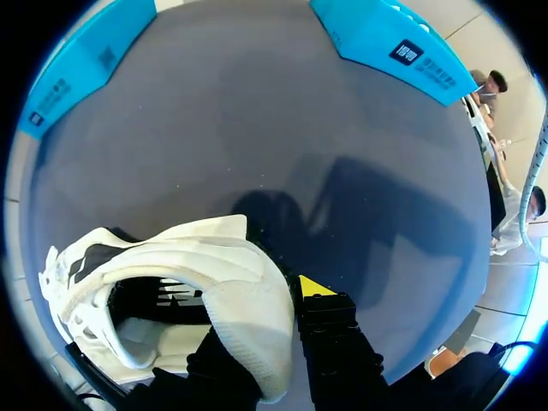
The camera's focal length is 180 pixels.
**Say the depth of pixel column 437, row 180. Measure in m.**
0.234 m

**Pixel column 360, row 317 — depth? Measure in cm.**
18.4 cm

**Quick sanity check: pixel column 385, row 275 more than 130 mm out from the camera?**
yes

